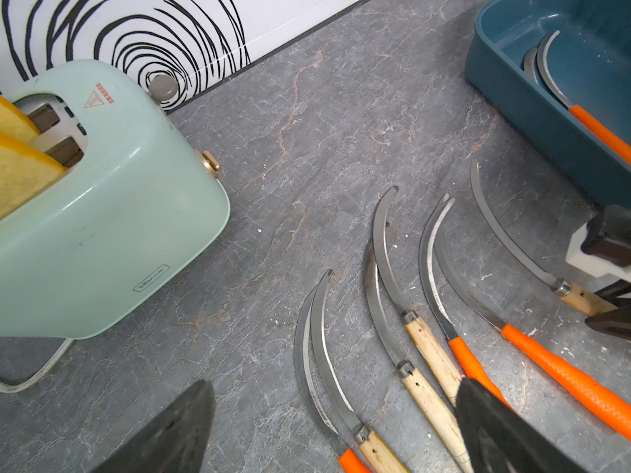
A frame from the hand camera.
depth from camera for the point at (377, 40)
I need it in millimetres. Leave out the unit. 444
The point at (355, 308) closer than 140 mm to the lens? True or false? false
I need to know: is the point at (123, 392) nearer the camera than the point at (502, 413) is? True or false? false
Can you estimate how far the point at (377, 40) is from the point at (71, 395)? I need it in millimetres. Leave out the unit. 617
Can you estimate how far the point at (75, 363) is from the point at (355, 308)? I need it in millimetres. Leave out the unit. 323
